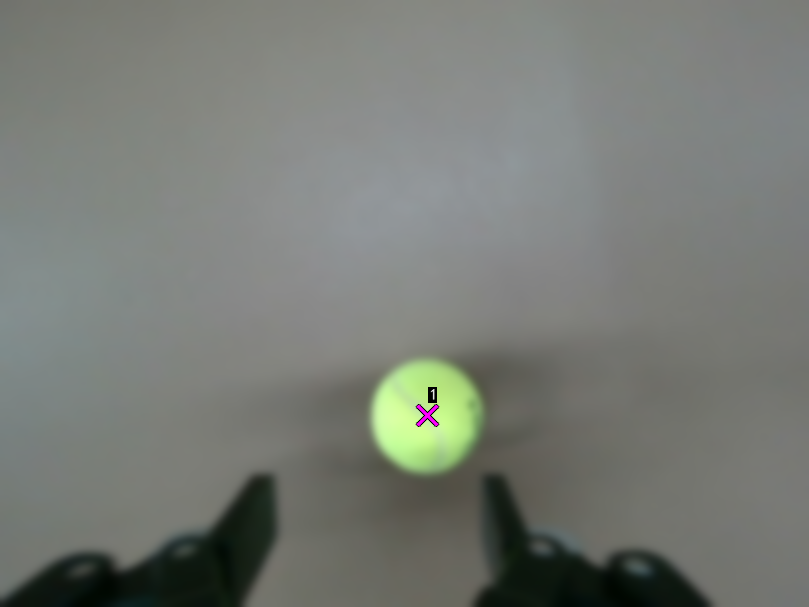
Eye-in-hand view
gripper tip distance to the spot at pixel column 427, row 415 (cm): 9.9
